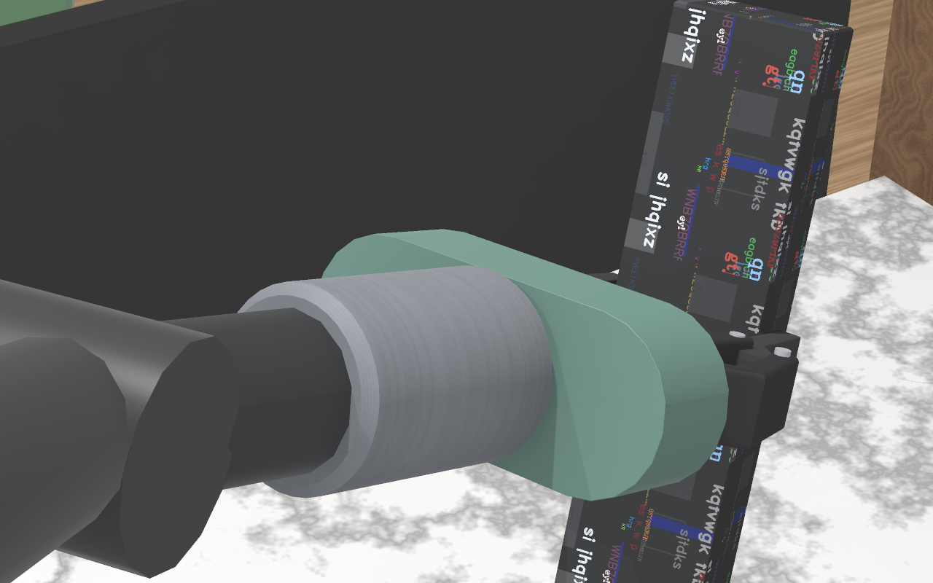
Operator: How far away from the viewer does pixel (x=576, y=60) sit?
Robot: Roughly 49.5 inches.
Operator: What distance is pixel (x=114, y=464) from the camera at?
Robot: Roughly 17.4 inches.
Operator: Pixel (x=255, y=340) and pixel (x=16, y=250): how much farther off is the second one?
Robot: Roughly 23.4 inches.
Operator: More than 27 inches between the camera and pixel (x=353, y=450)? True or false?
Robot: False.
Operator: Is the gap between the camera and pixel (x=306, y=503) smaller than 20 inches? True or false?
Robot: False.
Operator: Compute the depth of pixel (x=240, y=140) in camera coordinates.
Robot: Roughly 45.4 inches.
